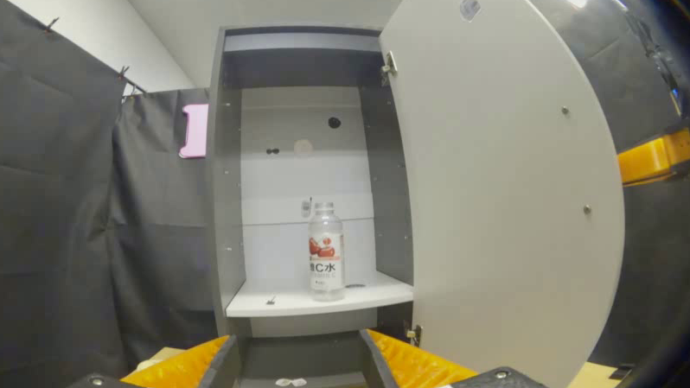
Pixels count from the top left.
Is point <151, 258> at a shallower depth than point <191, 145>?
Yes
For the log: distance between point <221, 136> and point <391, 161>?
37.5 centimetres
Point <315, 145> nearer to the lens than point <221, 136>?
No
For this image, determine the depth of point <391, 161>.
63.0 centimetres
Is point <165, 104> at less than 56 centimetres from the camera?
No
